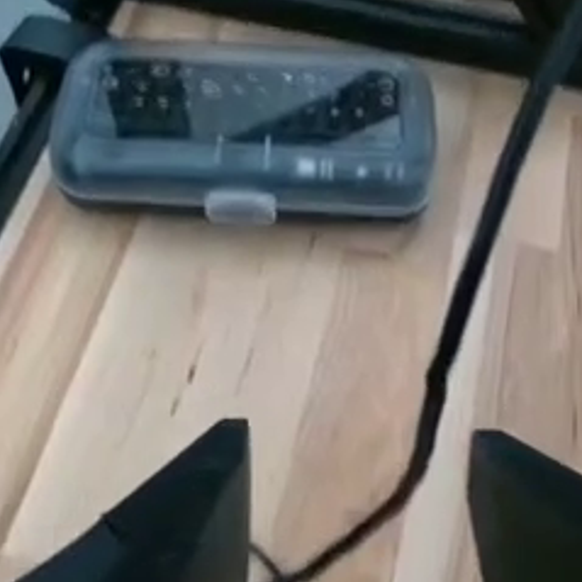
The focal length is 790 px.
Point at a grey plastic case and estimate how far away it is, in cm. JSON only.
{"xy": [242, 125], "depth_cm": 32.1}
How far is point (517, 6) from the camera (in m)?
0.350
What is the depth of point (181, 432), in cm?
28.8
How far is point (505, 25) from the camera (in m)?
0.369
